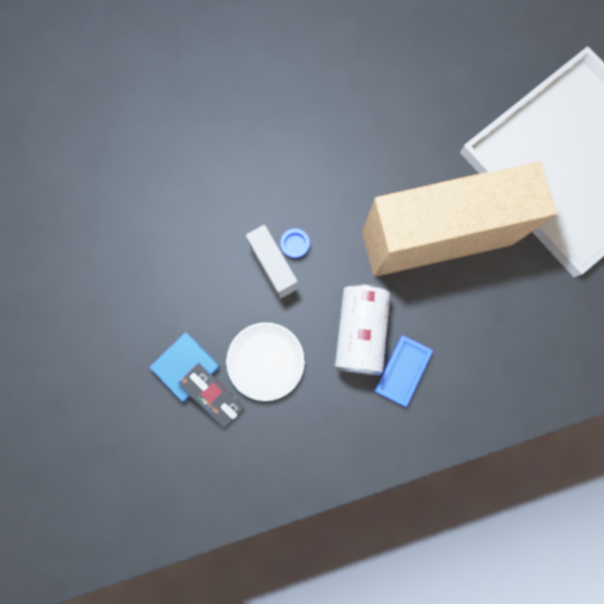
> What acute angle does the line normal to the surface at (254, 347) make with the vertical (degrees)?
0°
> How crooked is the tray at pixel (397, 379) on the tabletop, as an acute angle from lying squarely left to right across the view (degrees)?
63°
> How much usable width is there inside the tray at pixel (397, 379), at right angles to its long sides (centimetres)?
3.7cm
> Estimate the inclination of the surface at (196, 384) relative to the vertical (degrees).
74°
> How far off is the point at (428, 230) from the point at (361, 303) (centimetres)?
14.0cm
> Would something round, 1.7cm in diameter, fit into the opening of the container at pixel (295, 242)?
yes
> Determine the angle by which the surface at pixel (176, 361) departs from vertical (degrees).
90°
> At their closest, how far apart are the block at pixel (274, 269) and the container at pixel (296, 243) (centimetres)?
0.9cm
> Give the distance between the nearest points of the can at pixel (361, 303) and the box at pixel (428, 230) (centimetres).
2.5cm
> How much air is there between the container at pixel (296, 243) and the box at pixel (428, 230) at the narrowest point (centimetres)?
8.3cm
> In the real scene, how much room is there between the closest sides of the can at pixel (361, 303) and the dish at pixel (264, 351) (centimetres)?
4.7cm
